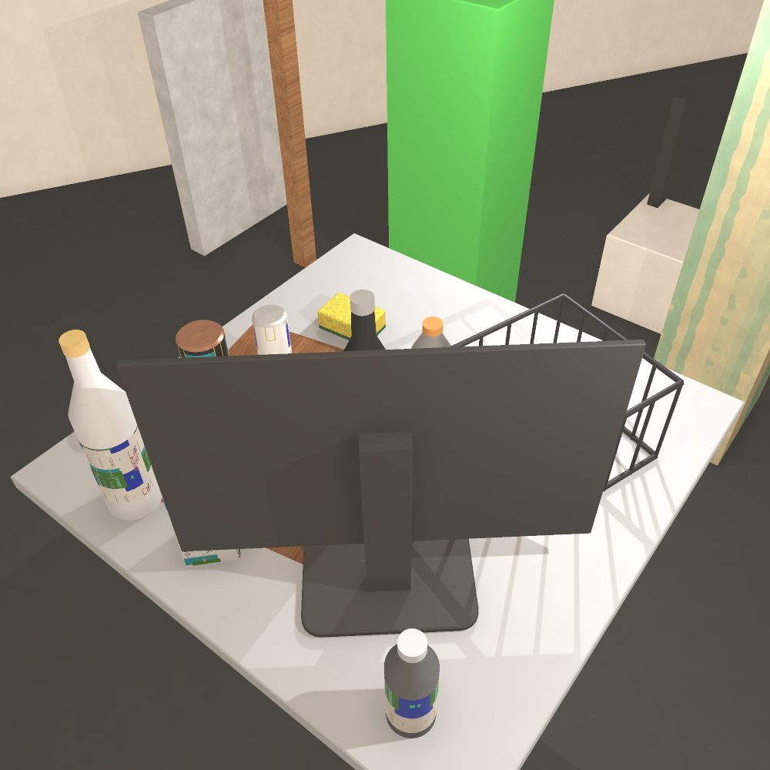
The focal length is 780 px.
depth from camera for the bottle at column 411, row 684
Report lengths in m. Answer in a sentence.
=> The bottle at column 411, row 684 sits about 0.78 m away.
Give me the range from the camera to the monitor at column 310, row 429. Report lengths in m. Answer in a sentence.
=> It's roughly 0.80 m from the lens.
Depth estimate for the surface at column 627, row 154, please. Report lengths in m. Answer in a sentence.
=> It's about 3.38 m away.
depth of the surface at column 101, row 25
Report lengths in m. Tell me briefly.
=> Estimated at 2.92 m.
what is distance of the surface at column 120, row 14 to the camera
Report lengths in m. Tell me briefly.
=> Somewhere near 2.92 m.
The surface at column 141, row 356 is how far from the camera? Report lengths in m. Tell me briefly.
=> Approximately 2.49 m.
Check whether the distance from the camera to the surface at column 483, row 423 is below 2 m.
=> Yes.
